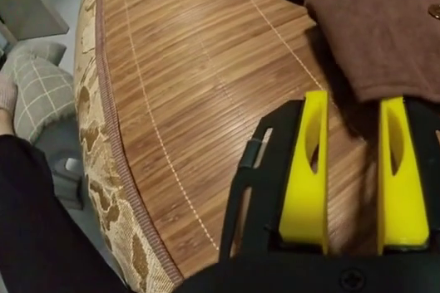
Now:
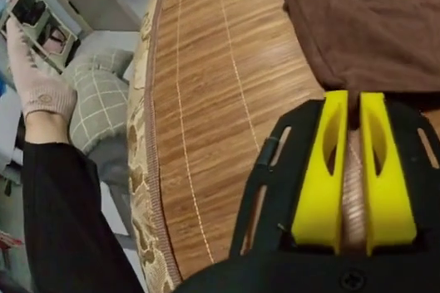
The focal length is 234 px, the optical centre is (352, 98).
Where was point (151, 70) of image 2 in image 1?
[101, 31]
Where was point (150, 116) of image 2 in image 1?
[103, 70]
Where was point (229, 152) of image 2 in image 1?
[188, 81]
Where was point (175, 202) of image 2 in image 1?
[136, 140]
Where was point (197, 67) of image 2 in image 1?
[149, 20]
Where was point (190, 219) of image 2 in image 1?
[154, 152]
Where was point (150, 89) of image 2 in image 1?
[101, 47]
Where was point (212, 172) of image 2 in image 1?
[173, 102]
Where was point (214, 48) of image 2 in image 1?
[164, 2]
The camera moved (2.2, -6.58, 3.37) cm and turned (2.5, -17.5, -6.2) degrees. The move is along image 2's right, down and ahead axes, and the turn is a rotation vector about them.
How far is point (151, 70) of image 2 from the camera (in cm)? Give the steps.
In image 1: (101, 31)
Lens distortion: too large to triangulate
Depth ≈ 22.5 cm
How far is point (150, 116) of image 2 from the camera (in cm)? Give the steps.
In image 1: (103, 70)
Lens distortion: too large to triangulate
Depth ≈ 19.7 cm
